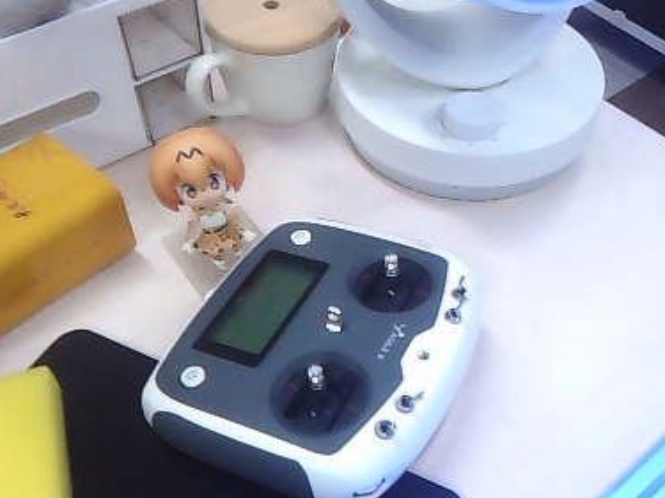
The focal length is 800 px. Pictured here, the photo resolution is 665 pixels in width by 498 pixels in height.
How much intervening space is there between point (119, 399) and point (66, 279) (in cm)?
9.6

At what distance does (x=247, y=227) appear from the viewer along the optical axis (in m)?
0.531

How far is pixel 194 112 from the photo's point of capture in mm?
651

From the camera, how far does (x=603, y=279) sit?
1.769 ft

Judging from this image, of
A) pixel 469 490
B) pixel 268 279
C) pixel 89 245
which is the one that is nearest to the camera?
pixel 469 490

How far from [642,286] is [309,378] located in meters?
0.253

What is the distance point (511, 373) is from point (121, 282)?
263 mm

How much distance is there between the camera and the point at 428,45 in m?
0.585

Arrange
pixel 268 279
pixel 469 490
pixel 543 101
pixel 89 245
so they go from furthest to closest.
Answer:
pixel 543 101 → pixel 89 245 → pixel 268 279 → pixel 469 490

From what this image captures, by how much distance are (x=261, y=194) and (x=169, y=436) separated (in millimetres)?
220

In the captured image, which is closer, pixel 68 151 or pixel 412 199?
pixel 68 151

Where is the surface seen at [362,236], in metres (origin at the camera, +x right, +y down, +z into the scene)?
(0.019, -0.008, 0.504)

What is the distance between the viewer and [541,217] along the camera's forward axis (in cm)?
58.1

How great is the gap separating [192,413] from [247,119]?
304mm

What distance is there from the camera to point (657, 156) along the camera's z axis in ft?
2.049

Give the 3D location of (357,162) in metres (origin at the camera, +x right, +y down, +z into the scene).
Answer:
(0.019, -0.067, 0.625)

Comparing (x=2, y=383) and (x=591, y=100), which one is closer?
(x=2, y=383)

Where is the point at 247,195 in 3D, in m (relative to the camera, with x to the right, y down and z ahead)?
(-0.062, -0.038, 0.600)

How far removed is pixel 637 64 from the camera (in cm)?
202.8

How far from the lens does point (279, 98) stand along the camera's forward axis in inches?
24.93

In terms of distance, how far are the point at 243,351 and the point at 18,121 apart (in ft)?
0.783

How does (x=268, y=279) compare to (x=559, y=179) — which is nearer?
(x=268, y=279)

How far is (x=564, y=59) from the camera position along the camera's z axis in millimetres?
628
